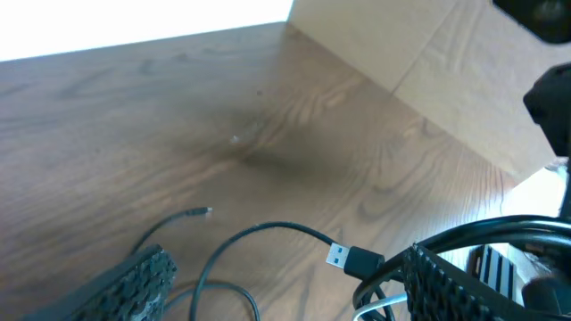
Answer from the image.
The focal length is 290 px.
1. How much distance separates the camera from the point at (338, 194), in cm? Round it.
The point at (338, 194) sits about 48 centimetres away.
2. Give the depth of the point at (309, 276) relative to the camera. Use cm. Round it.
Depth: 36 centimetres.
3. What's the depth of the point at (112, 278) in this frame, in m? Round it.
I'd say 0.07 metres.
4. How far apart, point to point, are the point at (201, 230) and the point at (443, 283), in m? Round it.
Estimated: 0.32 metres.
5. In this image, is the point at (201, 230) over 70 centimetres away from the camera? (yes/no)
no
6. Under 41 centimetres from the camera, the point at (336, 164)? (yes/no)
no
